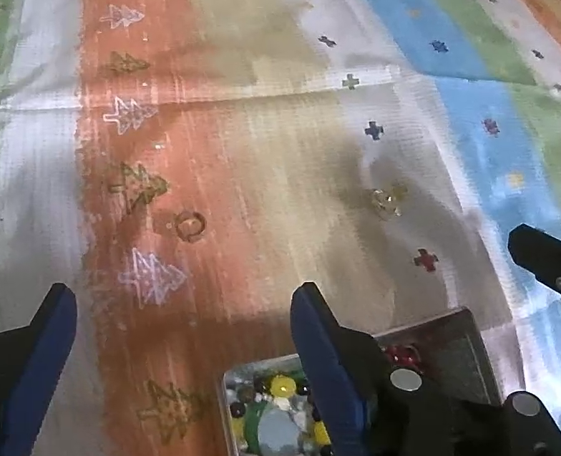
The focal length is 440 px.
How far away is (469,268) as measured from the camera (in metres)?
0.307

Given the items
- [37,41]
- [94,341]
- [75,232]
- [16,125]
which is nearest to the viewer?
[94,341]

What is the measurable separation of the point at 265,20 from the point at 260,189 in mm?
194

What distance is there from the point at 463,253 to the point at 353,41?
0.754 ft

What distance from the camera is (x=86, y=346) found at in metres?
0.227

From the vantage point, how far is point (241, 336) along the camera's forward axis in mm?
260

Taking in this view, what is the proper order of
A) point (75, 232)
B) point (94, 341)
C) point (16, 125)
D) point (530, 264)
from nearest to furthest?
point (530, 264) → point (94, 341) → point (75, 232) → point (16, 125)

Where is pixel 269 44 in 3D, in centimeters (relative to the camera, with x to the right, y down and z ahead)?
(-0.5, -16.8, 38.0)

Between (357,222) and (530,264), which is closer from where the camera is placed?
(530,264)

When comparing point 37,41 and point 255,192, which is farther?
point 37,41

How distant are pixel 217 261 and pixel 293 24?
25.8cm

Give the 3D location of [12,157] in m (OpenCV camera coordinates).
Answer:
(-0.192, -0.049, 0.272)

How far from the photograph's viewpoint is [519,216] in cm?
35.1

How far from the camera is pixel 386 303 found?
28.9cm

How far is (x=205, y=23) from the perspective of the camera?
14.99 inches

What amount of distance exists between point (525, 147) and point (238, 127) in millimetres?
293

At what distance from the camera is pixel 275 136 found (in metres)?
0.332

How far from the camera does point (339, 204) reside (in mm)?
318

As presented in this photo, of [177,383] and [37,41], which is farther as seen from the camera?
[37,41]

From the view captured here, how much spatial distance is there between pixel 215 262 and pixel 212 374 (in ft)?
0.236

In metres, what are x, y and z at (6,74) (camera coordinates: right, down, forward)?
(-0.232, -0.131, 0.306)

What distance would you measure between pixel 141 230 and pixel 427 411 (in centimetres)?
23.1

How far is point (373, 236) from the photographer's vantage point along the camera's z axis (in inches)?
12.24
